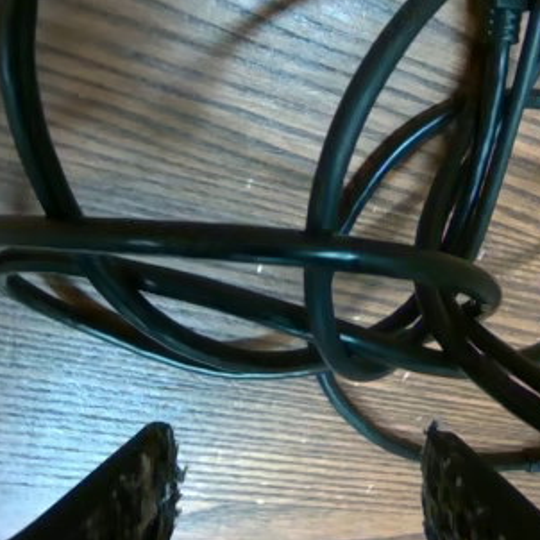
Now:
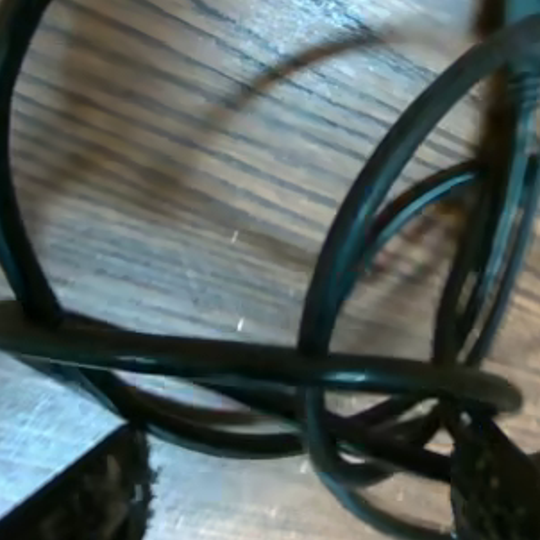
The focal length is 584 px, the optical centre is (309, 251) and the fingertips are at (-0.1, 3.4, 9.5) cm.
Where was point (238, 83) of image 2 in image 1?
[239, 36]
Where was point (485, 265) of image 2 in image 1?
[469, 179]
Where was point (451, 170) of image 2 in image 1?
[439, 107]
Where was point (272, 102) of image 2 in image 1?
[273, 53]
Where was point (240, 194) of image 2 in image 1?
[250, 143]
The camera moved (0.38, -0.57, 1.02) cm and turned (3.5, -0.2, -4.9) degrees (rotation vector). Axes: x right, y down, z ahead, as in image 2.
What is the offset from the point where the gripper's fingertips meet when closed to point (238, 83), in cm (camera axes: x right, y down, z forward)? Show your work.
Same point in image 1: (239, 36)
Lens distortion: small
With the camera's turn undone = (239, 36) rotated by (-3.5, 0.2, 4.9) degrees = (259, 71)
Shift in x = 259 − 238 = 21 px
Pixels from centre = 259 − 309 = -50 px
Depth = (focal length × move right − pixels from centre × move ahead) / shift = (584 × 0.38 − (-50) × 1.02) / 21 = (221.92 − (-51)) / 21 = 272.92 / 21 = 13.0 cm
Right of the camera = (x − centre x) × depth / focal length = (238 − 309) × 13.0 / 584 = -1.6 cm
Down from the camera = (y − centre y) × depth / focal length = (83 − 251) × 13.0 / 584 = -3.7 cm
From the fingertips = (right, down, depth) − fingertips = (-1.6, -3.7, 13.0) − (-0.1, 3.4, 9.5) = (-1.5, -7.1, 3.5) cm
Is that point where the fingertips would close? no
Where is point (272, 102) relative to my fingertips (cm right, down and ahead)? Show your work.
Same point in image 1: (273, 53)
Lens distortion: small
With the camera's turn undone = (273, 53) rotated by (-3.5, 0.2, 4.9) degrees = (291, 90)
Shift in x = 291 − 272 = 19 px
Pixels from centre = 291 − 309 = -18 px
Depth = (focal length × move right − pixels from centre × move ahead) / shift = (584 × 0.38 − (-18) × 1.02) / 19 = (221.92 − (-18.36)) / 19 = 240.28 / 19 = 12.6 cm
Right of the camera = (x − centre x) × depth / focal length = (272 − 309) × 12.6 / 584 = -0.8 cm
Down from the camera = (y − centre y) × depth / focal length = (102 − 251) × 12.6 / 584 = -3.2 cm
From the fingertips = (right, down, depth) − fingertips = (-0.8, -3.2, 12.6) − (-0.1, 3.4, 9.5) = (-0.7, -6.6, 3.1) cm
Is that point where the fingertips would close? no
